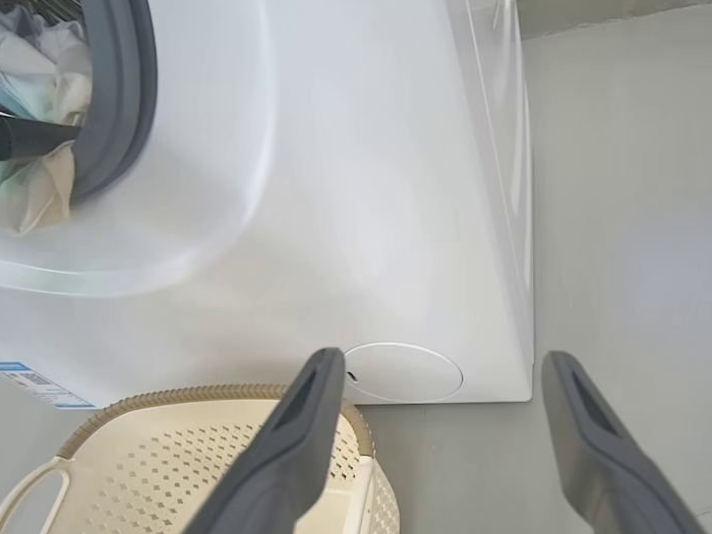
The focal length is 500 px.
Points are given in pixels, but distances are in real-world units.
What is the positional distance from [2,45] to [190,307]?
0.756 ft

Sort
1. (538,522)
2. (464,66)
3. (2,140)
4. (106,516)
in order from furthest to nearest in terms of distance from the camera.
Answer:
(106,516), (538,522), (2,140), (464,66)

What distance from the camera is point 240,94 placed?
262 millimetres

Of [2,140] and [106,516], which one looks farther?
[106,516]

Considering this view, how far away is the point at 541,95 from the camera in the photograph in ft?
2.40

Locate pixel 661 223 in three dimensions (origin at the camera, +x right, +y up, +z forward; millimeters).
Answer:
(331, 47, 496)

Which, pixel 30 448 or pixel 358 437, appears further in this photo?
pixel 30 448

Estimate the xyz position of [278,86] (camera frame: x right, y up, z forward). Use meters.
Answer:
(-0.035, 0.083, 0.238)

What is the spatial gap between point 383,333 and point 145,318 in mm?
196

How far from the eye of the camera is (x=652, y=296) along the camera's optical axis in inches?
17.45

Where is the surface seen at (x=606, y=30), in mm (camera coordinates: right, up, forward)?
(418, 397, 783)

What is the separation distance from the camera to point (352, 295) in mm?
343

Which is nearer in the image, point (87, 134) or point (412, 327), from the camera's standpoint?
point (87, 134)

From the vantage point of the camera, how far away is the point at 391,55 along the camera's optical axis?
21.2 centimetres

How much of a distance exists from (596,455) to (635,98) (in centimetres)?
72.7

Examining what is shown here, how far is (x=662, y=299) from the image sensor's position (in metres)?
0.44

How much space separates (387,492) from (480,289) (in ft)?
0.53

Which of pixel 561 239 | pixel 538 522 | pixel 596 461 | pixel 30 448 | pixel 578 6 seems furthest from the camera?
pixel 578 6

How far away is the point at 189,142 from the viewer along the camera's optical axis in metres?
0.29

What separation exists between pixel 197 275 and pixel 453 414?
0.25m

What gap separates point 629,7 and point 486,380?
0.69m

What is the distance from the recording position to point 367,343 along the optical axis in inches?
15.13

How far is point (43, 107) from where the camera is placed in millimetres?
337
